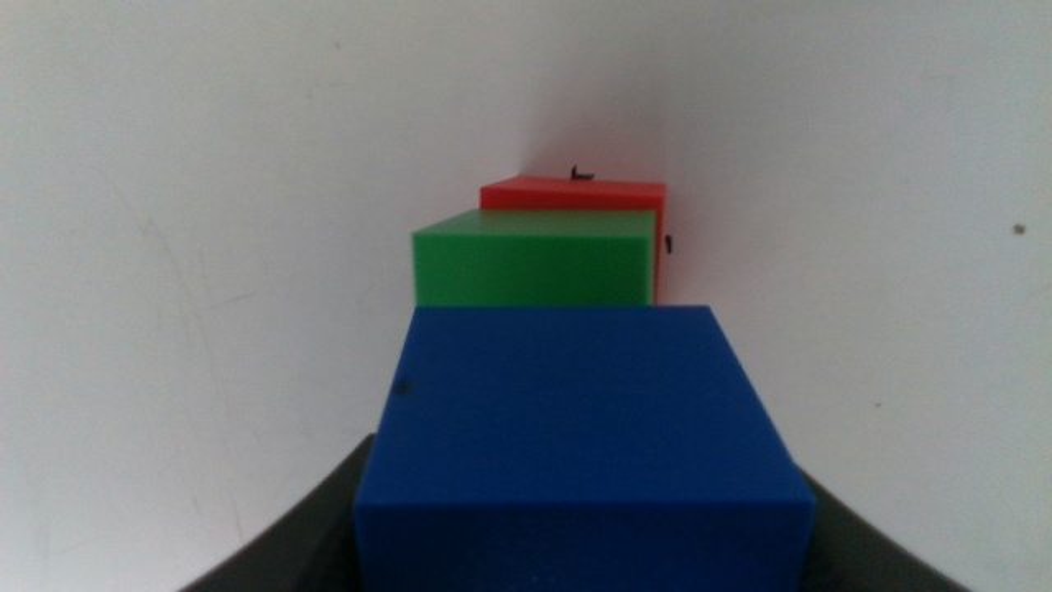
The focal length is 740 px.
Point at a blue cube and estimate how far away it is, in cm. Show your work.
Location: (582, 469)
Opposite edges: (373, 448), (784, 448)
Apparent size = 784 - 373 = 411 px
Physical size: about 5.4 cm
Depth = focal length * physical size / apparent size = 740 * 5.4 / 411 = 9.7 cm
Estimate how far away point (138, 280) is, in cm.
26.5
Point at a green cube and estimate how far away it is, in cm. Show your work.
Location: (498, 257)
Opposite edges: (415, 258), (653, 258)
Apparent size = 653 - 415 = 238 px
Physical size: about 5.0 cm
Depth = focal length * physical size / apparent size = 740 * 5.0 / 238 = 15.5 cm
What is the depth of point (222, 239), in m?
0.259
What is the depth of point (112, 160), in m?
0.256
